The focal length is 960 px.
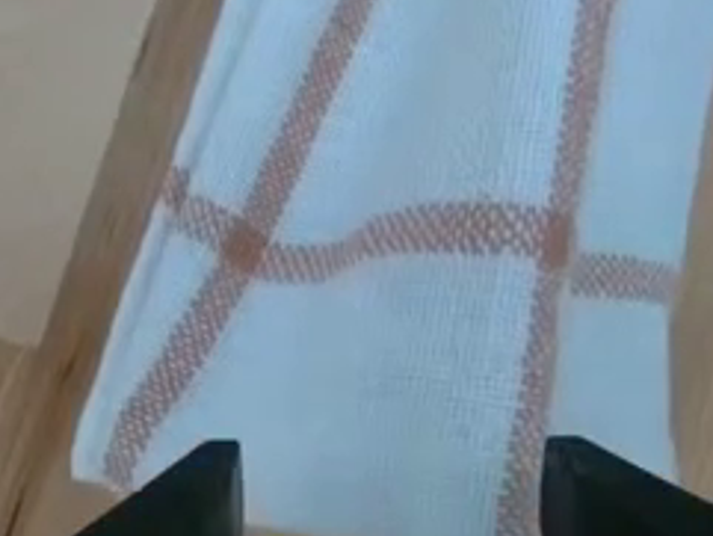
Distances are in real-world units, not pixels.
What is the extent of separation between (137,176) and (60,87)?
0.020 m

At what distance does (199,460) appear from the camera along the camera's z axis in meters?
0.097

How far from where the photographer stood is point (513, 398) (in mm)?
146

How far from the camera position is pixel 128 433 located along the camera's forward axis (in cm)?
15.9

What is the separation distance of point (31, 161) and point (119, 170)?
0.58 inches

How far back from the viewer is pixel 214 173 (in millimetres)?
167

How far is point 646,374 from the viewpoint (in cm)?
19.0

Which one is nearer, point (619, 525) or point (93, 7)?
point (619, 525)

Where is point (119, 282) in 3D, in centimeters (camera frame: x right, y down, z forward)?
(-4.1, 0.3, 16.3)

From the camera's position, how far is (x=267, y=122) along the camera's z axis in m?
0.169

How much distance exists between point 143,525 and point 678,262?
0.469 feet

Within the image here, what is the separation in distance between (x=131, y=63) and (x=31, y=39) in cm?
1.7

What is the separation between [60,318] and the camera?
0.160m

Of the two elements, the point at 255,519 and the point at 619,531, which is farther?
the point at 255,519

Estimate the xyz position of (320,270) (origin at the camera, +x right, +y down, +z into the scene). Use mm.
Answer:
(-6, 1, 164)

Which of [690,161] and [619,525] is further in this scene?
[690,161]

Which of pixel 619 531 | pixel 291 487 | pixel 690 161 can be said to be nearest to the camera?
pixel 619 531

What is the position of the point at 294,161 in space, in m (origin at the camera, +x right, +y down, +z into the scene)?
(-0.011, -0.018, 0.169)

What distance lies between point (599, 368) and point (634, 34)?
0.067 m

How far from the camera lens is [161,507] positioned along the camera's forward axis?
0.272 feet

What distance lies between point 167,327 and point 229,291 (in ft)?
0.040

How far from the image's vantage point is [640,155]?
19.3 centimetres

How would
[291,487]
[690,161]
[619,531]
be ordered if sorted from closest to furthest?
[619,531]
[291,487]
[690,161]
